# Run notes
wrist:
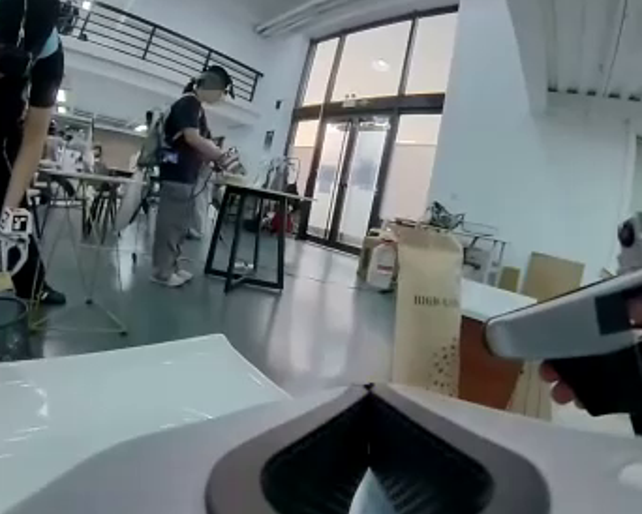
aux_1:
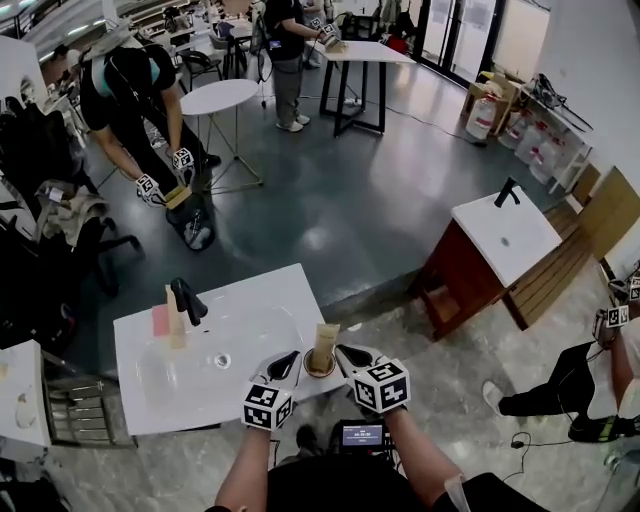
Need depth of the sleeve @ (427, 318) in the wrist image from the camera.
Around 0.15 m

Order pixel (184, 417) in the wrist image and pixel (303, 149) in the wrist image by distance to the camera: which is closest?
Pixel (184, 417) in the wrist image

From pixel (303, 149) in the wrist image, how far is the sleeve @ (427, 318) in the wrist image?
Around 5.69 m

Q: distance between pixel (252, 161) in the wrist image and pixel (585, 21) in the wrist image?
Around 5.89 m

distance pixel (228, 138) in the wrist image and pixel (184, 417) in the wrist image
Around 7.11 m

